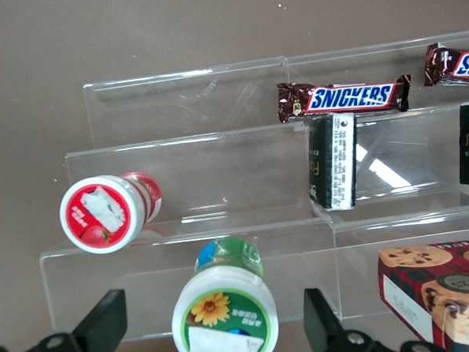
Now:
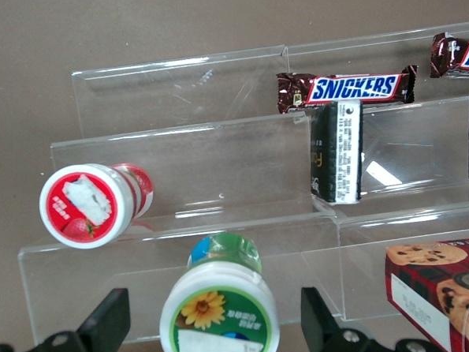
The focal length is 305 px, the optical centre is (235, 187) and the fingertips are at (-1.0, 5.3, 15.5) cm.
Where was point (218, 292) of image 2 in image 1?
[223, 294]
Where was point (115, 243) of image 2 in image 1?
[128, 247]
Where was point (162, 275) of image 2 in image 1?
[171, 276]
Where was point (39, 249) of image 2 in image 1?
[58, 253]
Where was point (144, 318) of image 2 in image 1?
[155, 316]
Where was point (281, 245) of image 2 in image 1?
[281, 249]
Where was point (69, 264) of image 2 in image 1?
[86, 267]
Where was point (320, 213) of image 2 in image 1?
[318, 218]
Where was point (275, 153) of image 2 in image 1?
[276, 161]
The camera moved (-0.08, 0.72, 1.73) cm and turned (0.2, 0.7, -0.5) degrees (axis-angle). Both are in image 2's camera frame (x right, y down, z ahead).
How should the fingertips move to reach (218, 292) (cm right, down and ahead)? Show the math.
In image 1: (223, 294)
Lens distortion: small
With the camera's turn undone = (223, 294) rotated by (-0.2, -0.7, 0.5) degrees = (218, 295)
Parallax in y = 295 - 292 = 3 px, too small to triangulate
Depth by eye ≈ 13.2 cm
Right of the camera = (x - centre x) * depth / focal length = (218 - 235) * 13.2 / 305 = -0.7 cm
Down from the camera = (y - centre y) * depth / focal length = (292 - 187) * 13.2 / 305 = 4.5 cm
From the fingertips = (right, down, depth) - fingertips = (-0.7, 4.5, 13.2) - (-1.0, 5.3, 15.5) = (0.3, -0.8, -2.3) cm
Between the fingers? maybe
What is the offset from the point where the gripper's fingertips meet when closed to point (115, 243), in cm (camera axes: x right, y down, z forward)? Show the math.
In image 1: (128, 247)
Lens distortion: small
With the camera's turn undone = (128, 247) rotated by (-0.2, -0.7, 0.5) degrees = (123, 247)
Parallax in x = 123 - 115 = 8 px, too small to triangulate
Depth by eye ≈ 21.4 cm
Right of the camera = (x - centre x) * depth / focal length = (115 - 235) * 21.4 / 305 = -8.4 cm
Down from the camera = (y - centre y) * depth / focal length = (243 - 187) * 21.4 / 305 = 3.9 cm
From the fingertips = (right, down, depth) - fingertips = (-8.4, 3.9, 21.4) - (-1.0, 5.3, 15.5) = (-7.4, -1.4, 5.9) cm
Between the fingers? no
